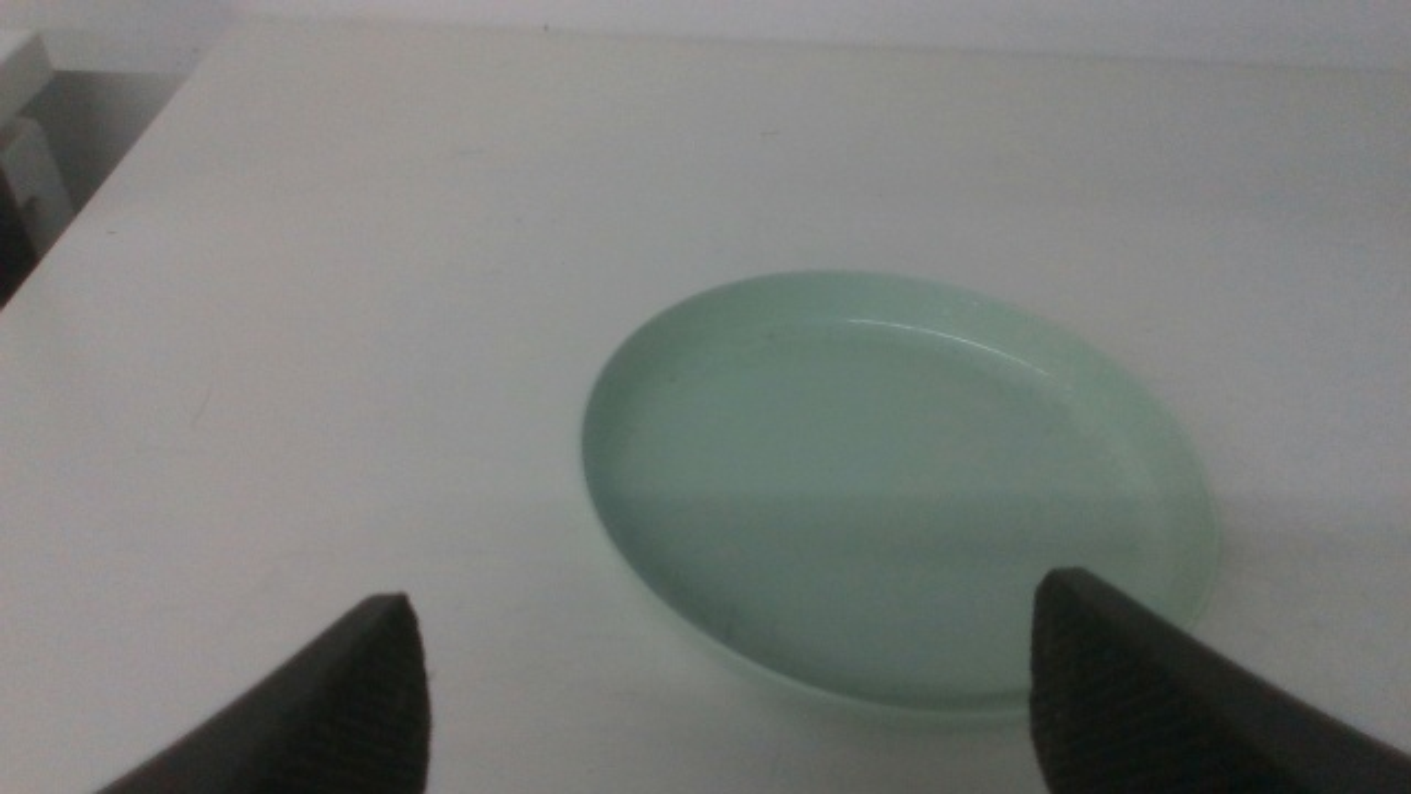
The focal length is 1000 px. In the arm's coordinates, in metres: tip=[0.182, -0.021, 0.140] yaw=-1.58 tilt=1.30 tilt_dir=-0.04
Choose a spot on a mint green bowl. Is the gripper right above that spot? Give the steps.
Mint green bowl: pixel (896, 486)
Going straight down, the gripper lands: below the picture
Offset right in the picture ≈ 0.062 m
Offset up in the picture ≈ 0.146 m
Picture right, in the arm's axes = (cos(yaw), sin(yaw)) = (cos(-1.58), sin(-1.58)) = (-0.009, -1.000)
Picture up, in the arm's axes = (-sin(yaw), cos(yaw)) = (1.000, -0.009)
Move = offset right × picture right + offset up × picture up = 0.062 × (-0.009, -1.000) + 0.146 × (1.000, -0.009) = (0.145, -0.063) m
Target = tip + move = (0.182, -0.021) + (0.145, -0.063) = (0.327, -0.084) m
Distance to move = √(0.145² + (-0.063)²) = 0.158 m
Lined up (within 0.02 m)? 0.158 ≥ 0.02, so no
